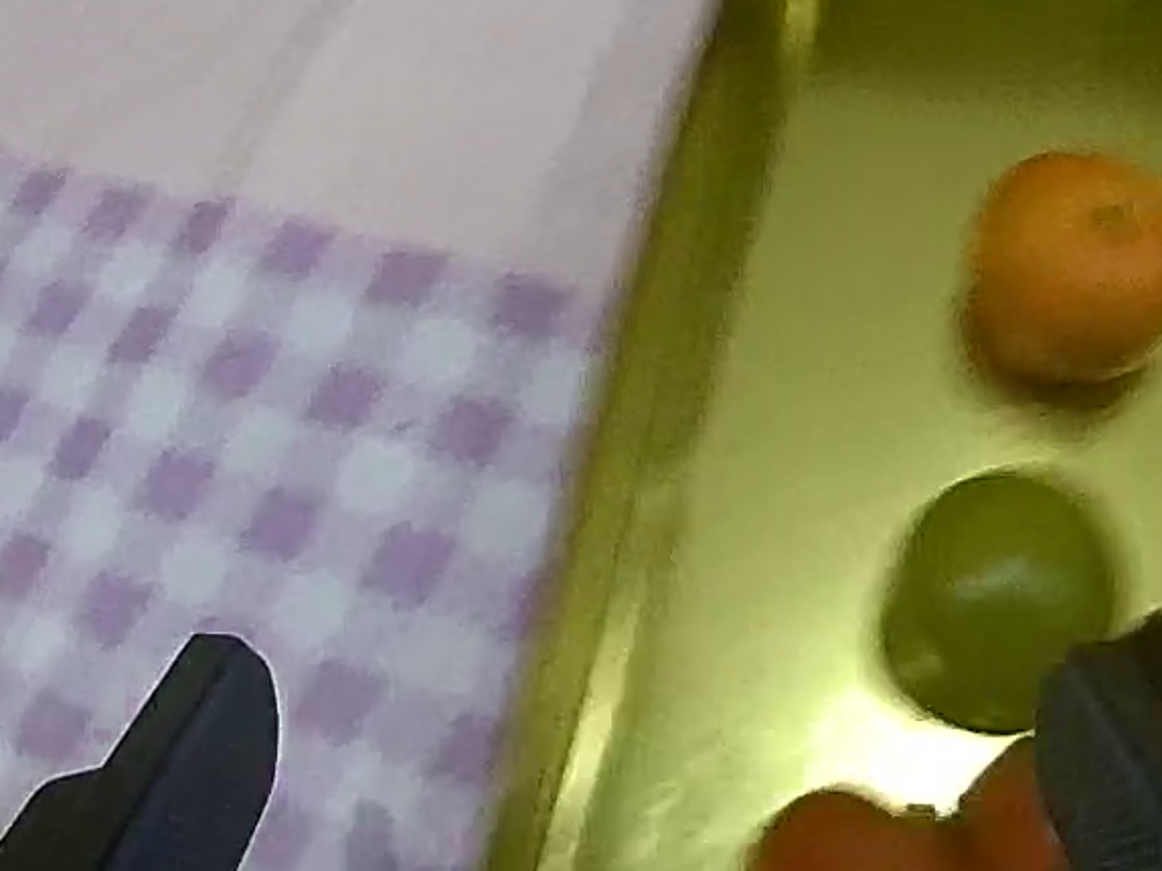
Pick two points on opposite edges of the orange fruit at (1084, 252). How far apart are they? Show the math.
Real size ≈ 3.9 cm
Endpoints: (1072, 386), (1094, 152)
Apparent size = √((1094 - 1072)² + (386 - 152)²) = 235 px
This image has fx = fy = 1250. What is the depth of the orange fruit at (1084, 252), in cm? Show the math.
Distance = focal length · real size / apparent size = 1250 · 3.9 / 235 = 20.7 cm
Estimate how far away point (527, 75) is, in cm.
25.9
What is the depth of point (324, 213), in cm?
24.7
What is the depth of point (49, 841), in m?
0.077
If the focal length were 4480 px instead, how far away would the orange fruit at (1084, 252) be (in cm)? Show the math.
Distance = focal length · real size / apparent size = 4480 · 3.9 / 235 = 74.3 cm
